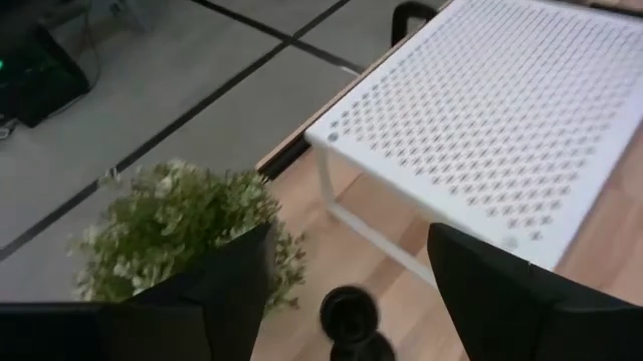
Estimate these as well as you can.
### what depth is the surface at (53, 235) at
~1589 mm

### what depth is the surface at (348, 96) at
~360 mm

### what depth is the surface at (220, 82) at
~2048 mm

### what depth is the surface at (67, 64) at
~2098 mm

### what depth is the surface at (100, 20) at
~2567 mm

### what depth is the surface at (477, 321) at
~79 mm

